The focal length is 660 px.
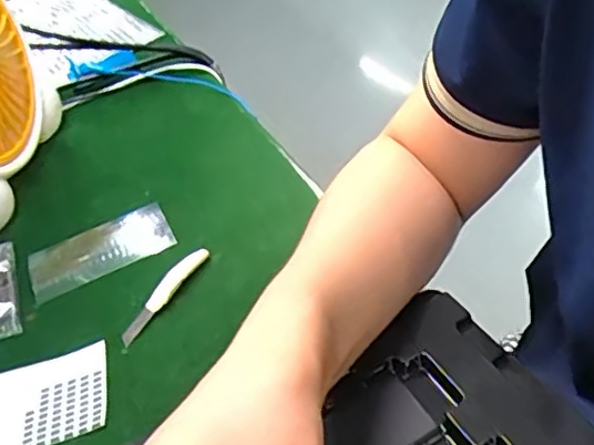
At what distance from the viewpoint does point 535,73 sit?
0.305 m

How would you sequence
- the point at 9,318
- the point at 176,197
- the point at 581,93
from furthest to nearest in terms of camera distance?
the point at 176,197 → the point at 9,318 → the point at 581,93

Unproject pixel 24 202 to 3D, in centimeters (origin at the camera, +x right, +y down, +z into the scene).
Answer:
(-22.9, -1.7, 56.2)

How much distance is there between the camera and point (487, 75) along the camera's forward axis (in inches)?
12.60

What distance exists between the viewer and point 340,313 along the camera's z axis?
0.274 meters

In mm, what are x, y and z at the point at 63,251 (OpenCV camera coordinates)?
(-183, 23, 522)

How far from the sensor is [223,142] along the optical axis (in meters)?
0.612

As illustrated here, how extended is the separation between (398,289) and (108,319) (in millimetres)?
219

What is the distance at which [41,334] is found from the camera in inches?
17.93

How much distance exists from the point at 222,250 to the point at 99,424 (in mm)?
150

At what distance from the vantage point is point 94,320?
455 mm

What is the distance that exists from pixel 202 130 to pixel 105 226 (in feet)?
0.477

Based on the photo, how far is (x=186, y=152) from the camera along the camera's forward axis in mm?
611

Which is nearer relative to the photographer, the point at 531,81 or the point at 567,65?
the point at 567,65

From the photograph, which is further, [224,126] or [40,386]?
[224,126]

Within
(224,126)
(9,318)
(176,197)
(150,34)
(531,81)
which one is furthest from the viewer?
(150,34)

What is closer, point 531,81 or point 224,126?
point 531,81

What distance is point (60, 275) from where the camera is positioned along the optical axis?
50.7cm

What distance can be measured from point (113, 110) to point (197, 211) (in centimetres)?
20.5

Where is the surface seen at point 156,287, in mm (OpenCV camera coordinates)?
(-97, 45, 462)

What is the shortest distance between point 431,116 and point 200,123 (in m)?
0.298

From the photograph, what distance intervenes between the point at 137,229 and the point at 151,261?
51 millimetres

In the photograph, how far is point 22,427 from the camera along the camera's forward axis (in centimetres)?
40.3
